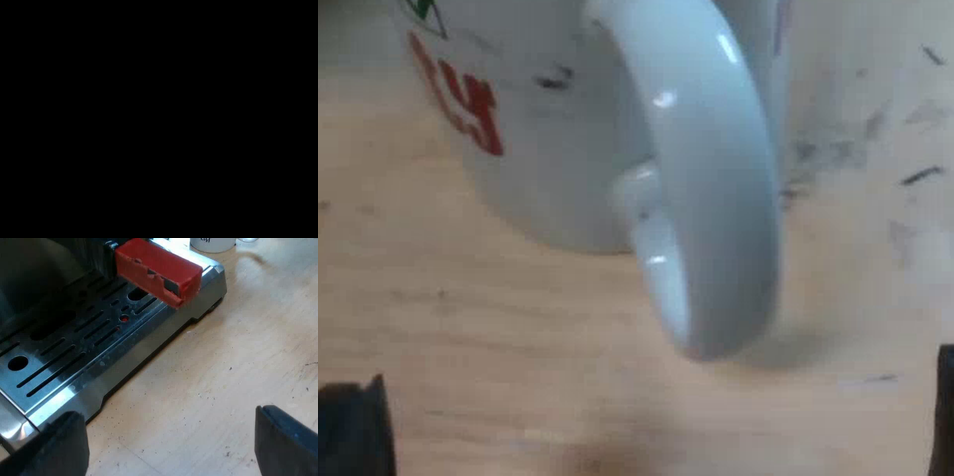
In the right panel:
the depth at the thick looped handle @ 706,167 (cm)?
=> about 13.0cm
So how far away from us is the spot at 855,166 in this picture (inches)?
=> about 8.8in
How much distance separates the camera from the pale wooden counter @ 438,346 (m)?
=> about 0.206m
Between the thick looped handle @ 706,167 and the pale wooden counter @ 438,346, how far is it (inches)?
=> about 3.9in
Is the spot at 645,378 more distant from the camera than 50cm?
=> no
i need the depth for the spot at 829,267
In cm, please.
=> about 21.0cm
